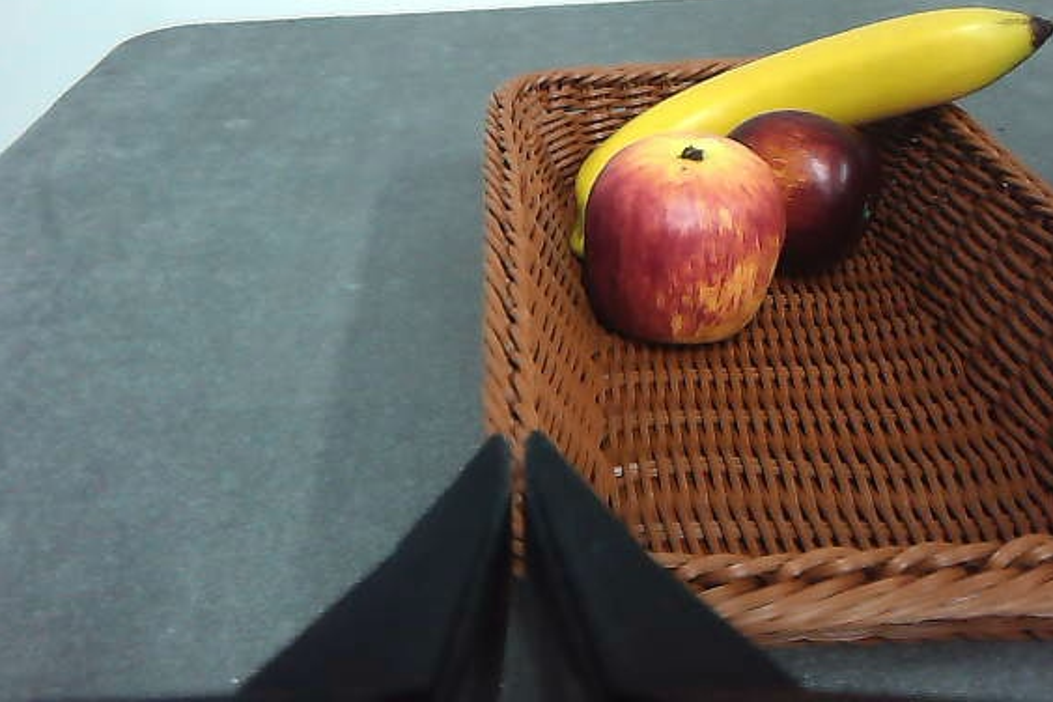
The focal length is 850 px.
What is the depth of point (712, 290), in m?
0.285
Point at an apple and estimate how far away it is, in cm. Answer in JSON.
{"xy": [682, 241], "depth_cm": 27.6}
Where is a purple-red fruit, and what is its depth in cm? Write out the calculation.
Pixel: (813, 185)
Endpoints: (788, 113), (843, 246)
Size in the image = sqrt((843 - 788)**2 + (246 - 113)**2) = 144 px
Physical size ~ 5.6 cm
Depth = focal length * physical size / size in the image = 850 * 5.6 / 144 = 33.1 cm
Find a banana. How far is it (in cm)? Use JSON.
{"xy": [822, 86], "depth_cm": 34.9}
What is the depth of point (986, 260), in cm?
30.3
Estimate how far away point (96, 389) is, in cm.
32.3
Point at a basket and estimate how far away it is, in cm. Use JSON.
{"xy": [841, 555], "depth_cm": 18.7}
